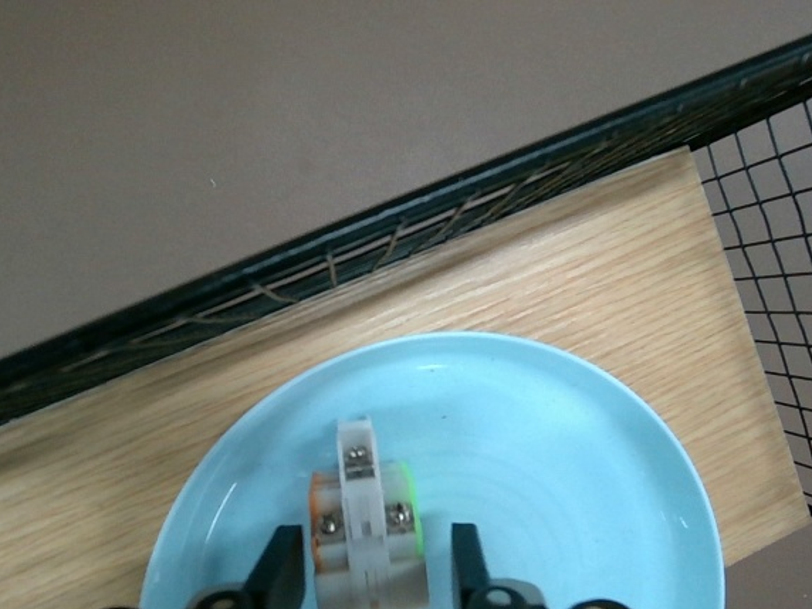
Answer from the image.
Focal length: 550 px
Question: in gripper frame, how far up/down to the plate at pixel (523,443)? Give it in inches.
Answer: Up by 1.1 inches

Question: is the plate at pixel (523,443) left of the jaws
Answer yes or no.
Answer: No

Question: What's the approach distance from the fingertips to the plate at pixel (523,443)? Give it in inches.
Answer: About 0.9 inches

